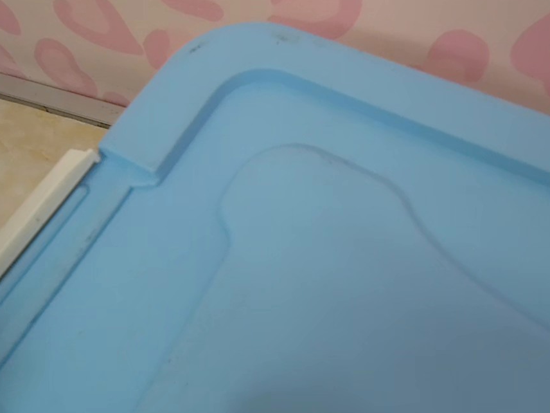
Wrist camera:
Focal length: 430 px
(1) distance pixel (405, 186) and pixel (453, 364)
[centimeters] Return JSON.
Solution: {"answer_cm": 4.8}
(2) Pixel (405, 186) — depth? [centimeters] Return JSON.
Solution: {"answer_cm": 12.6}
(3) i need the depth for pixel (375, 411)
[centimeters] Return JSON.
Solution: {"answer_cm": 10.0}
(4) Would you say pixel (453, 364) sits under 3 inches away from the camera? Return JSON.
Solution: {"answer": false}
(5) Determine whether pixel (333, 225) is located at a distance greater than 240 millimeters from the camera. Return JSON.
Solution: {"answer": false}
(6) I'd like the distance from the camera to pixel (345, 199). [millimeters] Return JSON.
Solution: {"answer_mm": 124}
